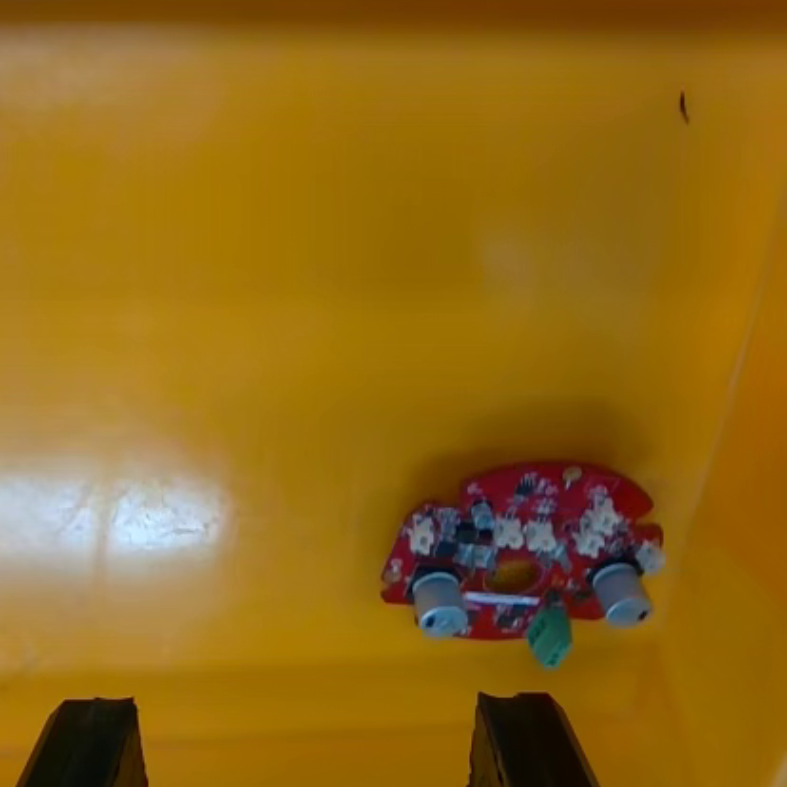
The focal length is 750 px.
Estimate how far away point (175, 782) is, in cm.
28.5
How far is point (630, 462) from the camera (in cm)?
24.8
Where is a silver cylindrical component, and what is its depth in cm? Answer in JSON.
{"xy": [620, 595], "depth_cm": 25.0}
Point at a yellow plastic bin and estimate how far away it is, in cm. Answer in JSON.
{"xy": [187, 219], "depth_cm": 20.0}
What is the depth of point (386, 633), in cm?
27.5
